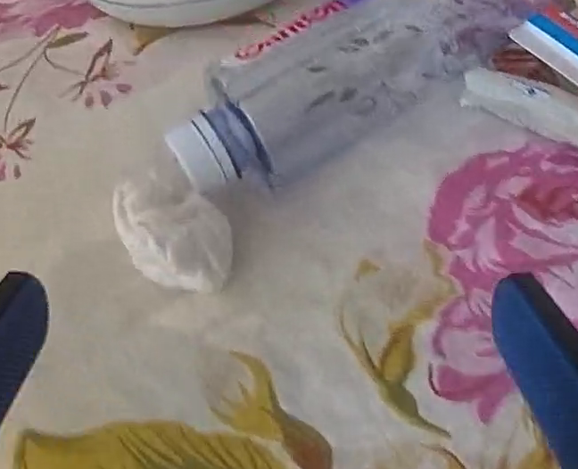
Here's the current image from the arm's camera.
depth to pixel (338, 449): 18.4 centimetres
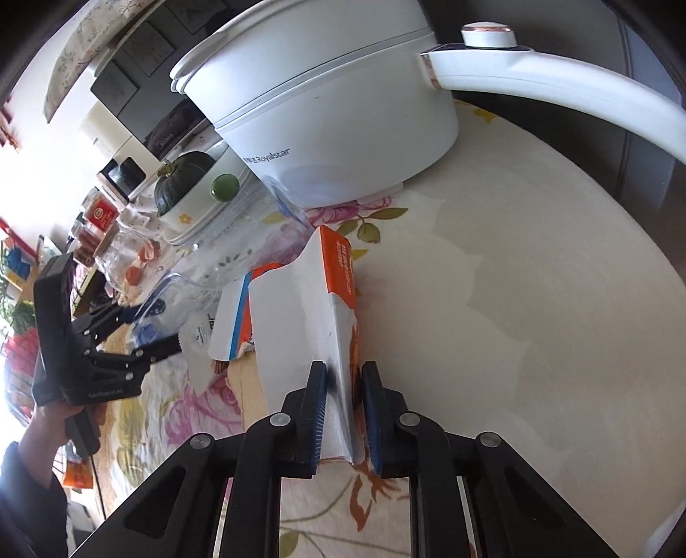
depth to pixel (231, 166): 26.4 centimetres
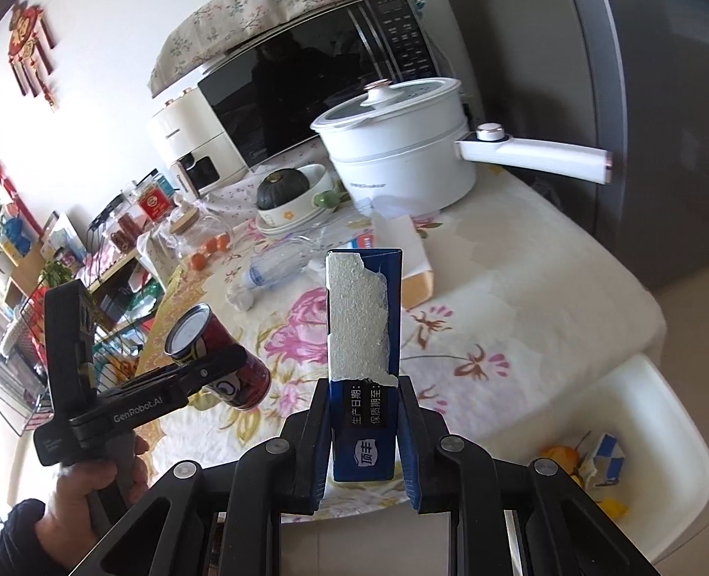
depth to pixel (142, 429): 37.3 centimetres
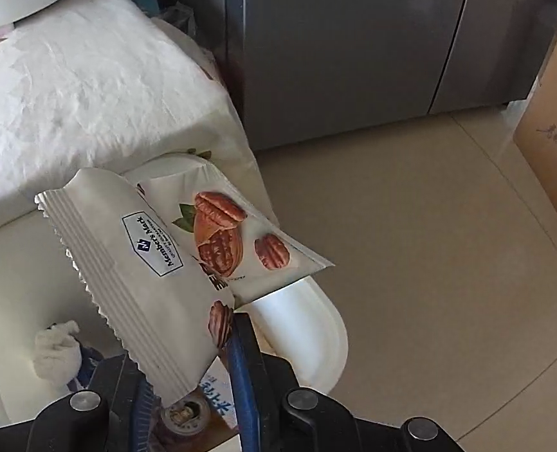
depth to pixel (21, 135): 24.7 centimetres
